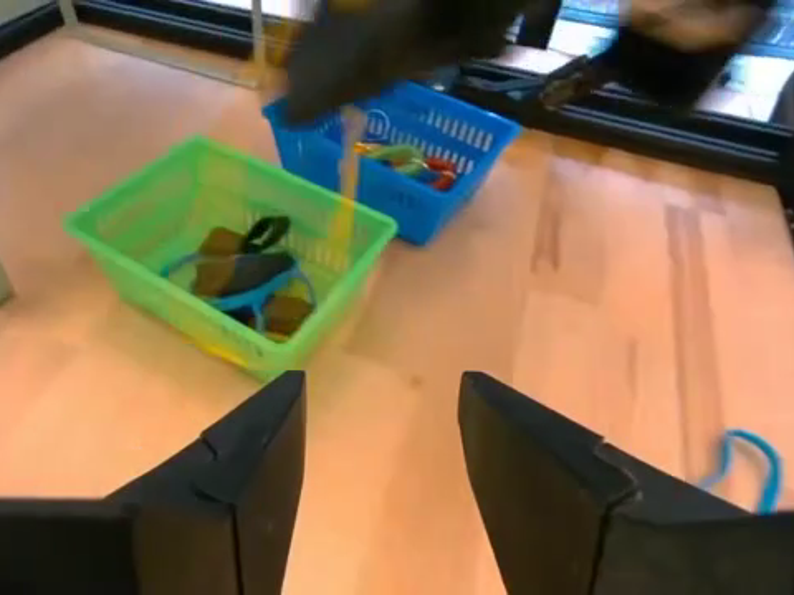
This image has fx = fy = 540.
Along the gripper's pointing direction, the blue basket at pixel (x=414, y=134) lies ahead of the fingertips by 13.8 in.
The off-center distance of the green basket at pixel (x=232, y=270) from the gripper centerline is 2.7 in left.
Counting only the direction the gripper points, the green basket at pixel (x=232, y=270) is ahead of the jaw tips by 8.1 in.
Measured sideways from the fingers, the position of the blue basket at pixel (x=414, y=134) is 2.1 in right.
In the gripper frame, the vertical correction needed to align with the blue basket at pixel (x=414, y=134) is 1.4 in up.
